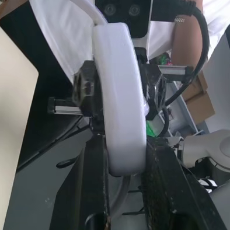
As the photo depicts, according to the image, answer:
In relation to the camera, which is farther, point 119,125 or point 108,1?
point 108,1

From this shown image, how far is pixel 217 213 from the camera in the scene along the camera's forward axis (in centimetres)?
6.2

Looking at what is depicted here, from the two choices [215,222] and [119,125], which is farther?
[119,125]

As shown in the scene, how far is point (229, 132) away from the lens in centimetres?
35.2

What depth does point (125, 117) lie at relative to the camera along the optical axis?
0.082m

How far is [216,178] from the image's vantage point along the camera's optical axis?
0.338 metres

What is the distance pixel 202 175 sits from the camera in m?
0.351

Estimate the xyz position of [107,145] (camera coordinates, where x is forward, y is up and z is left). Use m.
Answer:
(0.082, -0.011, 0.003)

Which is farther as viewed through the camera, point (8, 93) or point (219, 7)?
point (219, 7)

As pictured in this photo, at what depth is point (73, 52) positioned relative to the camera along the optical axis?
686mm

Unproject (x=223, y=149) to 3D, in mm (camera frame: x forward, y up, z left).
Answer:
(335, -49, -155)

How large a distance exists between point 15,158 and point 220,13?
0.701 m

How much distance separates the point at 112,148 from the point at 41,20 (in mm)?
679

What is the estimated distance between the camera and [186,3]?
0.598ft

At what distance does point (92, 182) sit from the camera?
0.065 m

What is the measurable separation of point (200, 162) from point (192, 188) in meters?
0.307

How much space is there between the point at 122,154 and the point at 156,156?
0.043 ft

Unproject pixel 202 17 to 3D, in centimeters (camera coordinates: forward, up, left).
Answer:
(19.2, 7.9, -7.1)

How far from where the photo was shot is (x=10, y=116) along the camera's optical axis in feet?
1.374

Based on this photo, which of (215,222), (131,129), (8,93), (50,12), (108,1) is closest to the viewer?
(215,222)

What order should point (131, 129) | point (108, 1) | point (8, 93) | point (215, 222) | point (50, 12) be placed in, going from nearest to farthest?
point (215, 222) < point (131, 129) < point (108, 1) < point (8, 93) < point (50, 12)

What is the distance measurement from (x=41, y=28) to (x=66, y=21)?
76 millimetres
